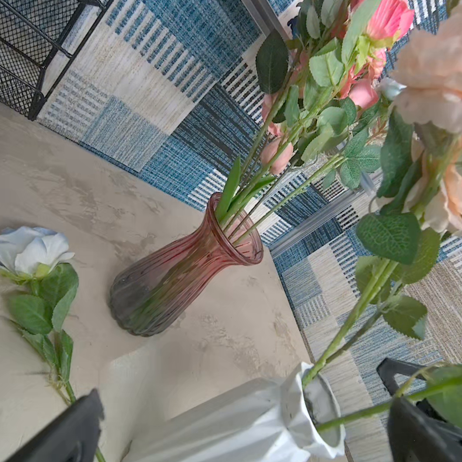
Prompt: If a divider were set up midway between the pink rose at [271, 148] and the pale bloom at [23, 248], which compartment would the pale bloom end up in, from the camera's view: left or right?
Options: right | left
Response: left

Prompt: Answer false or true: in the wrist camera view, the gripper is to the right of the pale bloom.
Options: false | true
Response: true

